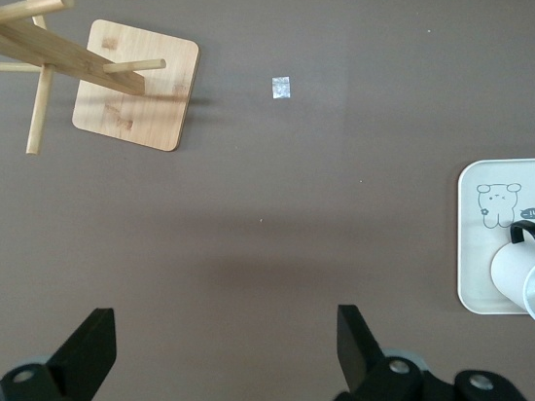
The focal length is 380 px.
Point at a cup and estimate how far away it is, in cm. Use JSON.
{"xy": [526, 265], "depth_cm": 46.3}
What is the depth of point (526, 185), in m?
0.520
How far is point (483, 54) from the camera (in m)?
0.515
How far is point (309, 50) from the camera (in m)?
0.532
